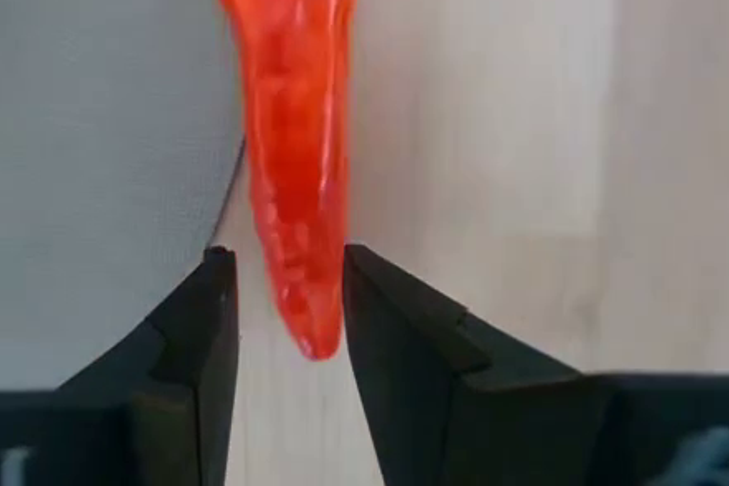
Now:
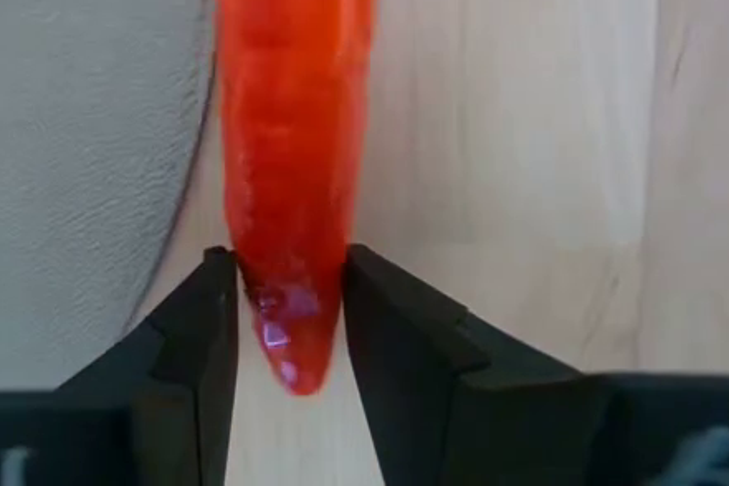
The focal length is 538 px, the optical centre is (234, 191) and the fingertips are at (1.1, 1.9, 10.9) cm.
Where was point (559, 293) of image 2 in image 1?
[526, 281]
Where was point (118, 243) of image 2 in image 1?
[180, 227]
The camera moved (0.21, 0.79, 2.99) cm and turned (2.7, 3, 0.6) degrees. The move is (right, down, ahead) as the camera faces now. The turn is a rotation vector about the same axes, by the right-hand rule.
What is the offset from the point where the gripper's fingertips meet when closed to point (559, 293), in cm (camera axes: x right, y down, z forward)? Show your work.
Same point in image 1: (526, 281)
Lens distortion: small
Without the rotation = (526, 281) rotated by (-2.7, -3, -0.6) degrees = (494, 302)
Disparity in x = 494 - 559 = -65 px
Pixels from centre = 494 - 234 = 260 px
Depth = (focal length · move right - pixels from centre · move ahead) / disparity = (538 · 0.21 - 260 · 2.99) / (-65) = (112.98 - 777.4) / (-65) = -664.42 / (-65) = 10.2 cm
Right of the camera = (x - centre x) · depth / focal length = (559 - 234) · 10.2 / 538 = 6.2 cm
Down from the camera = (y - centre y) · depth / focal length = (293 - 191) · 10.2 / 538 = 1.9 cm
From the fingertips = (right, down, depth) - fingertips = (6.2, 1.9, 10.2) - (1.1, 1.9, 10.9) = (5.1, 0.0, -0.7) cm
Is that point where the fingertips would close? no
